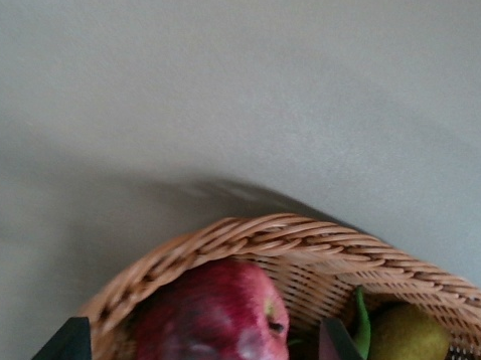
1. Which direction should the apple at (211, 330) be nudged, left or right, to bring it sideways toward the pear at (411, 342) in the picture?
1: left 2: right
2
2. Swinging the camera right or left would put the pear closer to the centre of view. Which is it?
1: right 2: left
1
